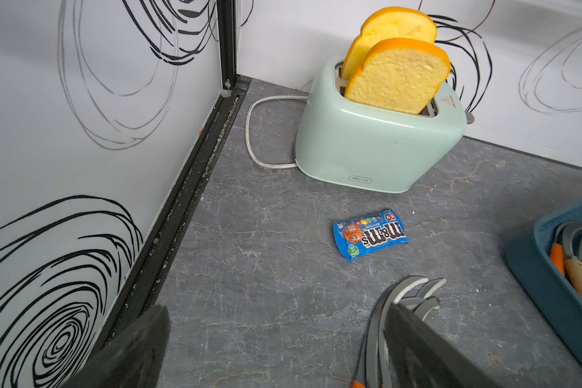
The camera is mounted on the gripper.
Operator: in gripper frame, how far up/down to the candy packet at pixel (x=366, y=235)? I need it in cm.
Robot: down: 16.2 centimetres
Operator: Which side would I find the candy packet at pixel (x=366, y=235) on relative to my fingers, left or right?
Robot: right
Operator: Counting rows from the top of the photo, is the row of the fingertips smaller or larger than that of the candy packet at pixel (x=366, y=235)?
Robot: larger
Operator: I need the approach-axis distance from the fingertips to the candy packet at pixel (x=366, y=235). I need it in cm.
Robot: approximately 24.2 centimetres
